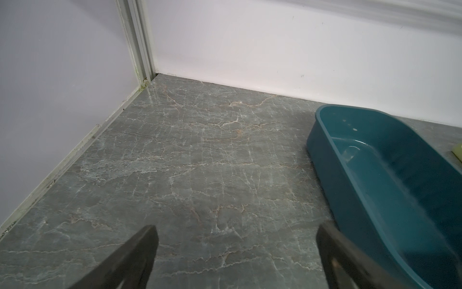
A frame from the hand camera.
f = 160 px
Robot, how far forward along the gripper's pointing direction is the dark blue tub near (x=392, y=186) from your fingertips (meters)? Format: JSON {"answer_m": 0.14}
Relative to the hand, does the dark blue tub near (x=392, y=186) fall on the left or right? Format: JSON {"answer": "right"}
